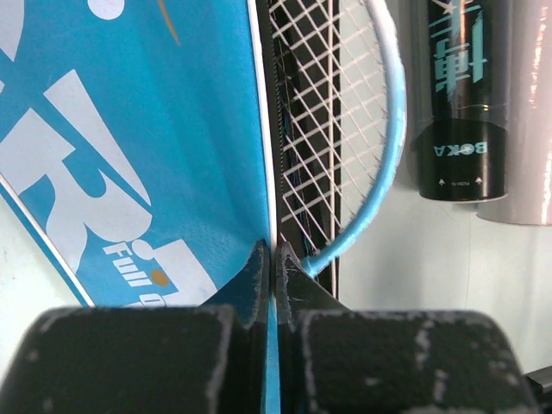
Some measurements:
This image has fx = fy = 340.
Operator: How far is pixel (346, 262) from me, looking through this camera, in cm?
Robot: approximately 30.1 cm
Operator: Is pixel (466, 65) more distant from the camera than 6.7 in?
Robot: yes
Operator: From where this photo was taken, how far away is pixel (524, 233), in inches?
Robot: approximately 14.0 in
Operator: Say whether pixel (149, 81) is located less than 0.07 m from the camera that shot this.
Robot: no
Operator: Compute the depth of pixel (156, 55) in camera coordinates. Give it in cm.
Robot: approximately 14.9 cm
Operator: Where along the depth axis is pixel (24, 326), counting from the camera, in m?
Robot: approximately 0.238 m
